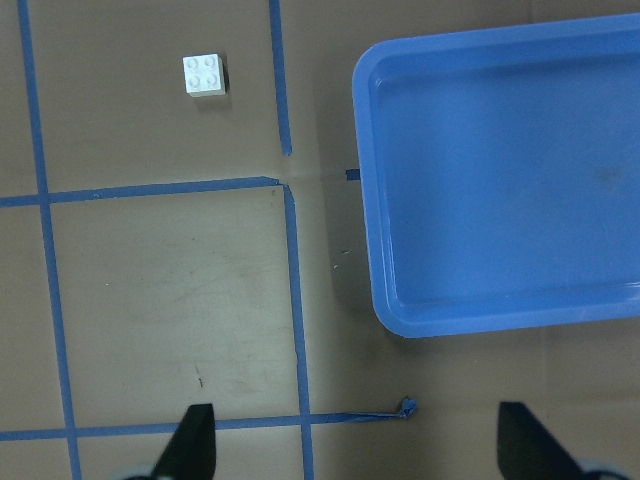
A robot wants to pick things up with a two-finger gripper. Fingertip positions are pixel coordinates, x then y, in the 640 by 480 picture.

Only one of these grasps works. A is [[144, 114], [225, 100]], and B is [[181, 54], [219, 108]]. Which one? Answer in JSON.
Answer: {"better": "B", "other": "slips"}

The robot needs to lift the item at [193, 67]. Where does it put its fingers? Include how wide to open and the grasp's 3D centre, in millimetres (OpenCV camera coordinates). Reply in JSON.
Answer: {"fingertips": [[178, 81], [235, 74]], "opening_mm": 55, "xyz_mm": [-109, -154, 435]}

